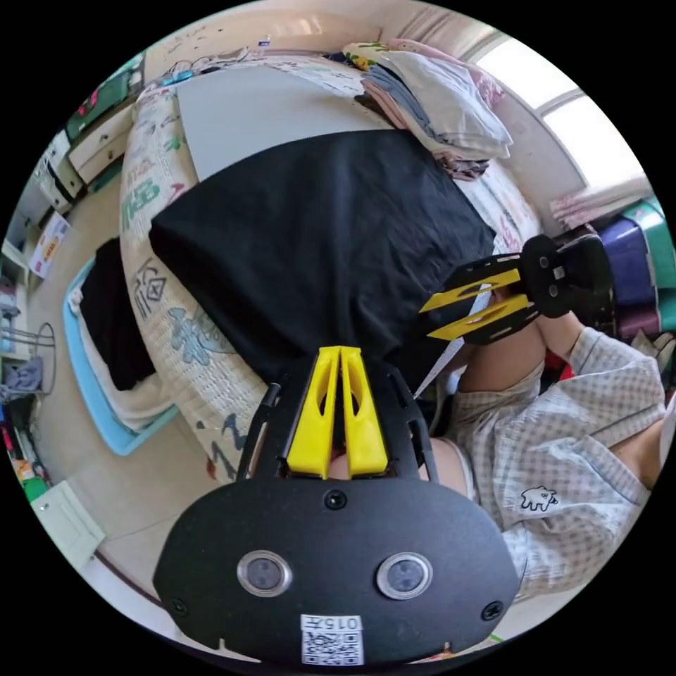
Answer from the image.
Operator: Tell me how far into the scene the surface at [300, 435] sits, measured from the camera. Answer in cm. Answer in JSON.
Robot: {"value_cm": 7.0}
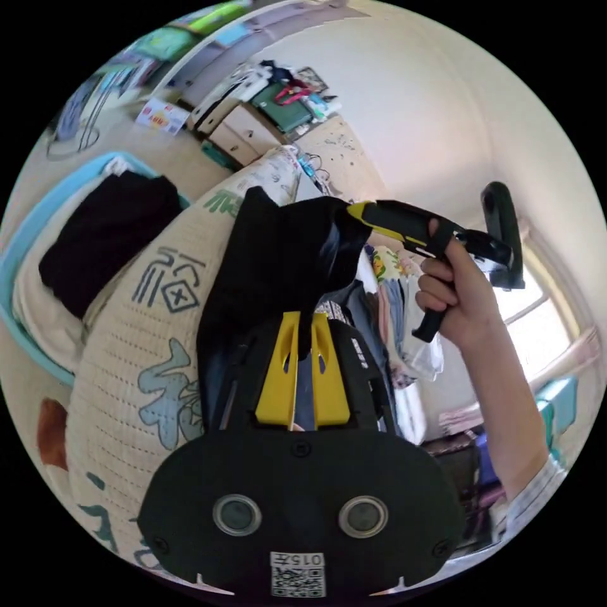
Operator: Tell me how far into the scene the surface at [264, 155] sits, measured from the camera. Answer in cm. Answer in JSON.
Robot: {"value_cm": 99.4}
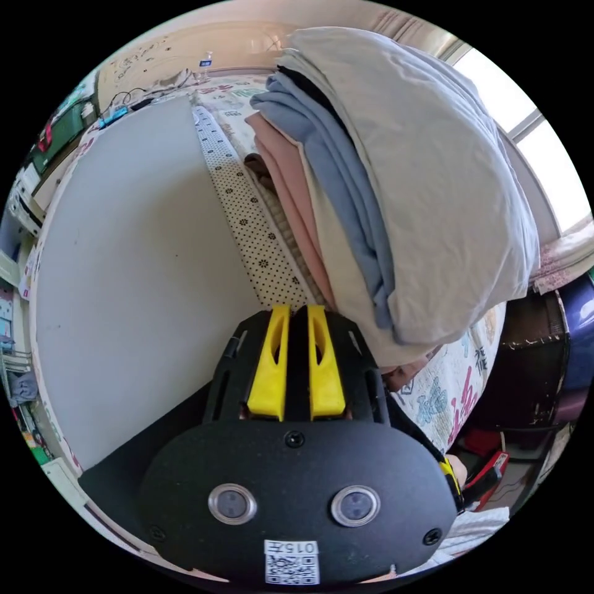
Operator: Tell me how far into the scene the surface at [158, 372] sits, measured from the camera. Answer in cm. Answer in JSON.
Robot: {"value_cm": 13.6}
